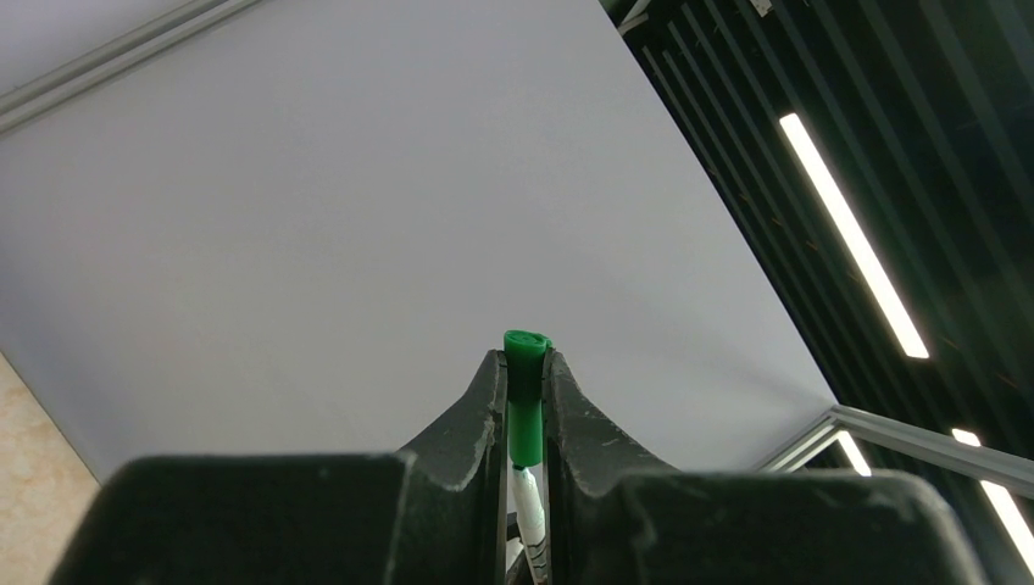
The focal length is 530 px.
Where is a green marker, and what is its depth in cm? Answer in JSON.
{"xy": [526, 344], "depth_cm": 14.1}
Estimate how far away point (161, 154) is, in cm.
71.6
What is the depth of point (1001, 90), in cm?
155.6
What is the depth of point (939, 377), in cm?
229.6
